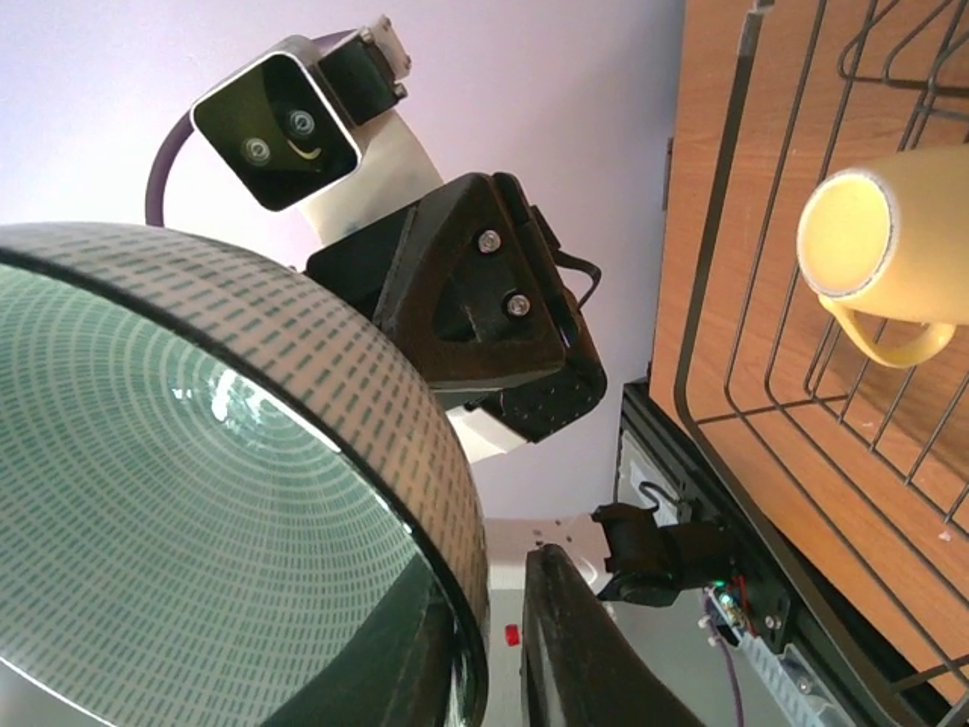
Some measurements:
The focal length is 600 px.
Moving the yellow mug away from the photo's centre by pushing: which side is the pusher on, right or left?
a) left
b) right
a
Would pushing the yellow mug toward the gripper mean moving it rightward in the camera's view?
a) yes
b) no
b
